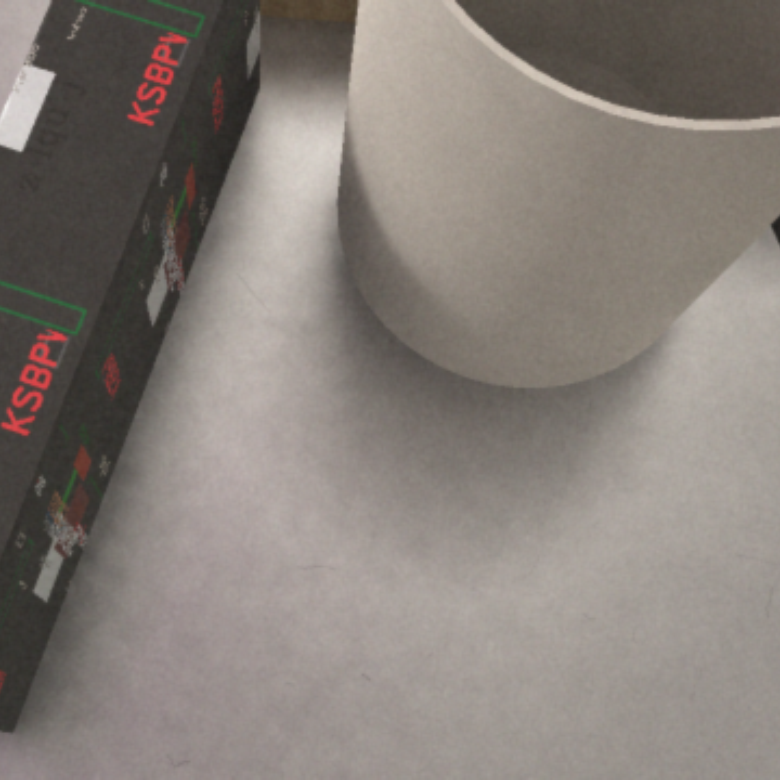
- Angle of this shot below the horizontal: 73°
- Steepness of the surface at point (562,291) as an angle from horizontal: 90°
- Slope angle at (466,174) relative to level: 90°
